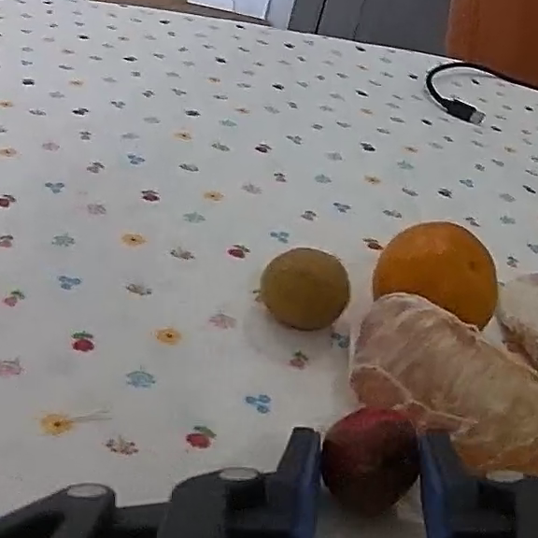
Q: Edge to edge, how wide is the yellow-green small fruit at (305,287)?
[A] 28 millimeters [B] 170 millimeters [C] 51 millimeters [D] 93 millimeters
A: [A] 28 millimeters
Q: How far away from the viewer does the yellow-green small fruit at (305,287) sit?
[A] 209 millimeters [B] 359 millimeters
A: [A] 209 millimeters
